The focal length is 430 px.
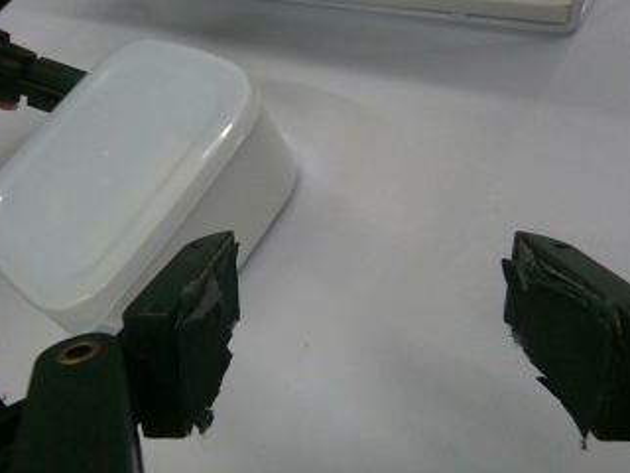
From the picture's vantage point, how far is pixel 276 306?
19.8 centimetres

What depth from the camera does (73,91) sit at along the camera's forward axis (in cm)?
22.1

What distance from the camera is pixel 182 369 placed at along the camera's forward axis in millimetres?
70

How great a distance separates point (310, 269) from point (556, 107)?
0.135m

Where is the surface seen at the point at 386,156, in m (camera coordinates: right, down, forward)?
(0.036, -0.040, 0.212)

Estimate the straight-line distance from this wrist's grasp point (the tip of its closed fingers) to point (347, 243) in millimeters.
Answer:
87

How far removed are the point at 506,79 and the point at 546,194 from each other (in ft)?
0.221

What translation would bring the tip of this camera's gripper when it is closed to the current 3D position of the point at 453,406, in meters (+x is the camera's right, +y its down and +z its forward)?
(0.036, 0.055, 0.040)

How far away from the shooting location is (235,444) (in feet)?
0.579

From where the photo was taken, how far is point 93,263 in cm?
16.1

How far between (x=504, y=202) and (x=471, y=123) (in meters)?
0.047

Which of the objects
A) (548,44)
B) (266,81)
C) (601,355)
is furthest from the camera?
(266,81)

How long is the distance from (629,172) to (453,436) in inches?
4.90

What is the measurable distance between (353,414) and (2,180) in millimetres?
192

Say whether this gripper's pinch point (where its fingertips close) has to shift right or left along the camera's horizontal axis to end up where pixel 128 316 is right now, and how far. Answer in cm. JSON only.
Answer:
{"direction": "left", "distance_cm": 4.4}

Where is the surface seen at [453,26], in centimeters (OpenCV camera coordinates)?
(7.7, -11.7, 23.3)

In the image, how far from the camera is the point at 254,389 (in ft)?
0.603

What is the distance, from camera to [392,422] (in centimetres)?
15.8

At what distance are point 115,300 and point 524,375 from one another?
0.150 m

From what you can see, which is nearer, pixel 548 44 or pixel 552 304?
pixel 552 304

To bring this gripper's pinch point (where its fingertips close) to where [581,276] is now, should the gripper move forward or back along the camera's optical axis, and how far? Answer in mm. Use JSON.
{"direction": "back", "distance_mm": 40}

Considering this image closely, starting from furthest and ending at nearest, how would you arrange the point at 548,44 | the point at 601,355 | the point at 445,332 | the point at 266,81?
the point at 266,81, the point at 548,44, the point at 445,332, the point at 601,355

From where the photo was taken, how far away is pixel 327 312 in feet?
0.614

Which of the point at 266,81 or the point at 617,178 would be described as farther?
the point at 266,81

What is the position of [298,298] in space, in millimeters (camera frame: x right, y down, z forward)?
(-7, 28, 195)

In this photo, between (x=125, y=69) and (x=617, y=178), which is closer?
(x=617, y=178)

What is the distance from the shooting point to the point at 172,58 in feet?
0.659
